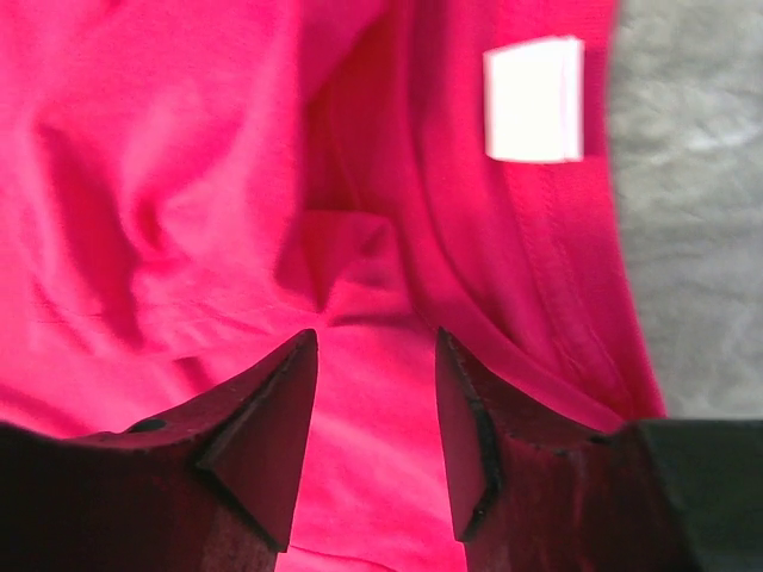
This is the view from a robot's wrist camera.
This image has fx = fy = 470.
[request] How far forward is the white neck label @ <533, 98>, measured from the fingertips along where the gripper points? Tell me briefly.
[reply] The white neck label @ <533, 98>: 0.8 inches.
[request] How far should you strafe to line up with the white neck label @ <533, 98>? Tell me briefly.
[reply] Roughly 1.5 inches to the right.
